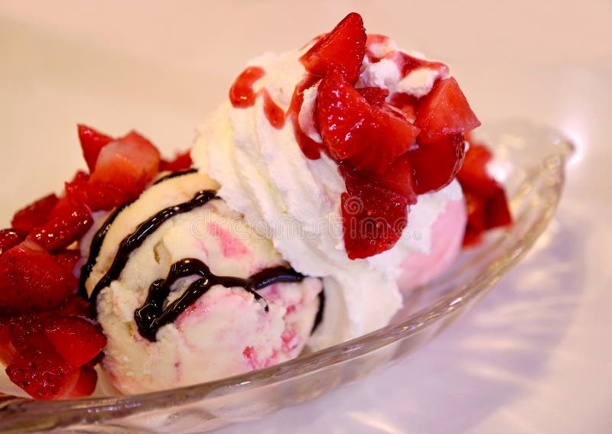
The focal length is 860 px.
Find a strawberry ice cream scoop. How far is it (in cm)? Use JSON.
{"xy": [193, 292], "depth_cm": 21.0}
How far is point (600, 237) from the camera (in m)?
0.294
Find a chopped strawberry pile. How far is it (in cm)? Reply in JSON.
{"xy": [380, 134], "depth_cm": 20.7}
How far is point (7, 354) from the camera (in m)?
0.210
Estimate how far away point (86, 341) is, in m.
0.209
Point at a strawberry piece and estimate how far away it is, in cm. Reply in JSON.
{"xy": [359, 127], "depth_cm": 20.6}
